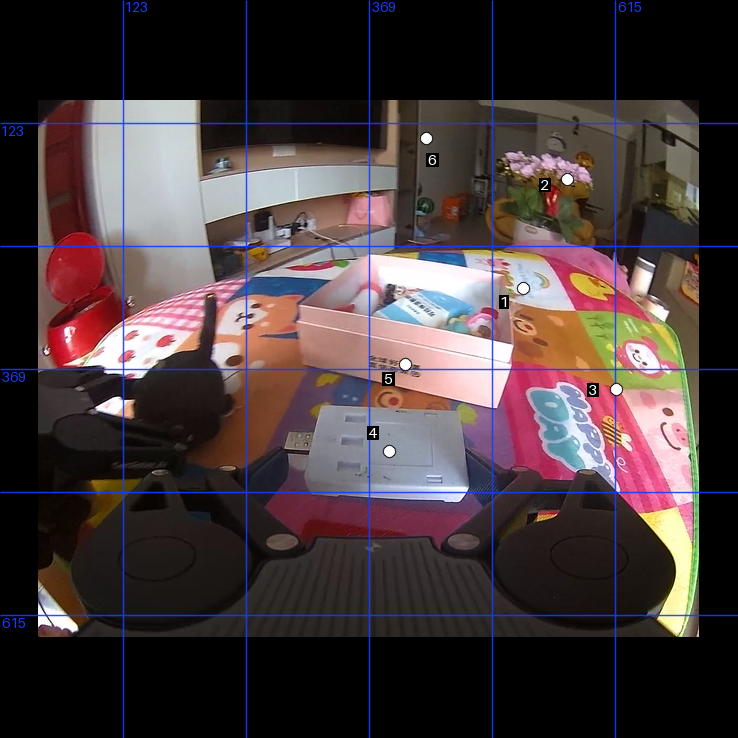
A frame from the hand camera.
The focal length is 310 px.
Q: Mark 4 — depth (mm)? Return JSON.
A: {"estimate_mm": 124}
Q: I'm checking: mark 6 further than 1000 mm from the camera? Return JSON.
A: {"estimate": true}
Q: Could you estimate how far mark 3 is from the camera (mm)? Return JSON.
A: {"estimate_mm": 322}
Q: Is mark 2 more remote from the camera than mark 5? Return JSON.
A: {"estimate": true}
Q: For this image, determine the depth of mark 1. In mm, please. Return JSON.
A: {"estimate_mm": 519}
